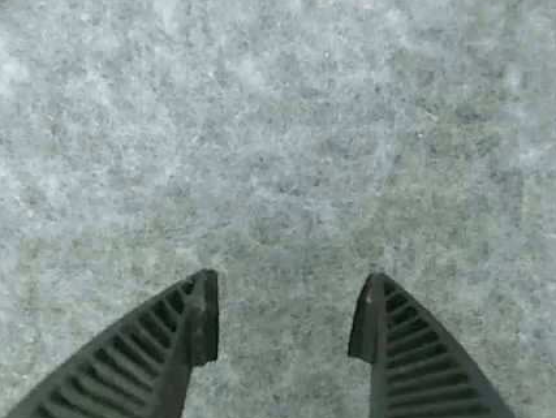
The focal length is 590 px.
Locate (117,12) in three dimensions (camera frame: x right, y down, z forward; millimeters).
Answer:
(-39, -48, 140)

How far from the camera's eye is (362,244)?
0.458 ft

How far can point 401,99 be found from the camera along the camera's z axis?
142mm

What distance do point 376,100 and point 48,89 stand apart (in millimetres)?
79

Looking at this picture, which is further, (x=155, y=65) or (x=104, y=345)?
(x=155, y=65)

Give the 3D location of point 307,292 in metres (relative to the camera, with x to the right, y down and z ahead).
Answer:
(0.007, 0.019, 0.138)

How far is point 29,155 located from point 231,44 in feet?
0.180

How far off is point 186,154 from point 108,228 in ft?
0.083

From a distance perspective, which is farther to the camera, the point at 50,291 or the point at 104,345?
the point at 50,291

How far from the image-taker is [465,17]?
0.471 feet

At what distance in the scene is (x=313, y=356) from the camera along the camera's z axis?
137 millimetres

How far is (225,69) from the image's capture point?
0.141m

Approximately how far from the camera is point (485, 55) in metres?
0.143

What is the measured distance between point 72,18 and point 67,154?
3.3 centimetres

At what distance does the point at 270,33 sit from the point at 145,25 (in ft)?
0.100

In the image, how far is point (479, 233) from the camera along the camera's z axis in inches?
5.54

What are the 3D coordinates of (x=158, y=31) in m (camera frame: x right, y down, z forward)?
(-0.029, -0.043, 0.141)

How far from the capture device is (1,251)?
0.441 ft

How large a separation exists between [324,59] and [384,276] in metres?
0.054

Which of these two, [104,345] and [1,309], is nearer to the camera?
[104,345]

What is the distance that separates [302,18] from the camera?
5.60 inches
